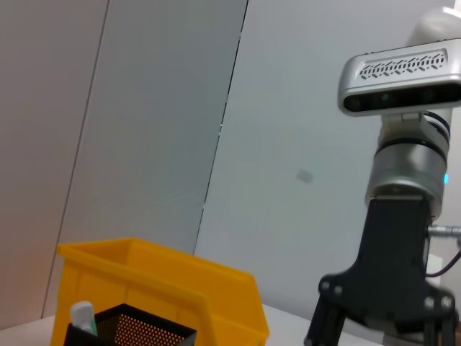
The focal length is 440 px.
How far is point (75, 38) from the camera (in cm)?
53.2
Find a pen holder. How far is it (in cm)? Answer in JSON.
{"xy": [133, 328], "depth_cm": 36.7}
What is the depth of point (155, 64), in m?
0.68
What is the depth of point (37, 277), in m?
0.55
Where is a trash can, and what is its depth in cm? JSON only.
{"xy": [158, 293], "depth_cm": 43.0}
